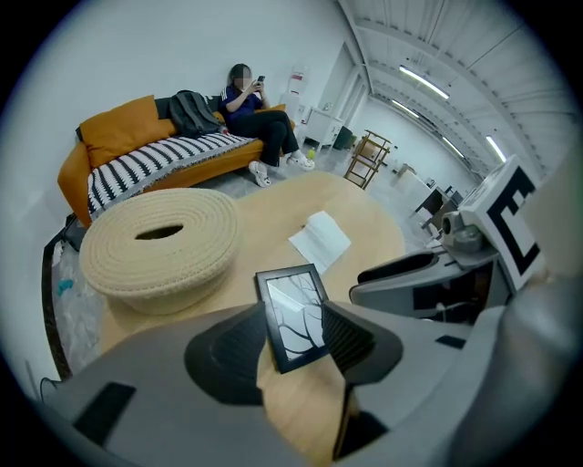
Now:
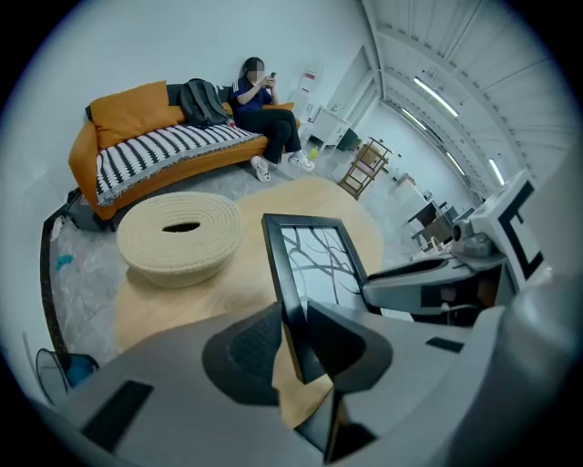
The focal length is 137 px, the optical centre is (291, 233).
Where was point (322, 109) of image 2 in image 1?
[313, 110]
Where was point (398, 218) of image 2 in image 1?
[405, 209]
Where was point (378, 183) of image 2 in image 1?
[379, 177]
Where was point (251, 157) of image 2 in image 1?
[249, 162]
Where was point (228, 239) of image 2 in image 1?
[220, 242]
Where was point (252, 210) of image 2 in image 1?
[253, 209]
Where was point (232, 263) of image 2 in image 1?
[232, 277]
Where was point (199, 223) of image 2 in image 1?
[181, 225]
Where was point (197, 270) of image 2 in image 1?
[177, 290]
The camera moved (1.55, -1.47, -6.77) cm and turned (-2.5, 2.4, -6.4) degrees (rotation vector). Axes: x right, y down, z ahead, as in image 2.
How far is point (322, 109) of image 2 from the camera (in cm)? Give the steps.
Same point in image 1: (313, 110)
Lens distortion: too large to triangulate
Depth by eye ~ 207.3 cm
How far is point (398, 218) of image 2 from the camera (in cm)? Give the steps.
Same point in image 1: (405, 209)
Lens distortion: too large to triangulate
Depth by eye ~ 236.9 cm
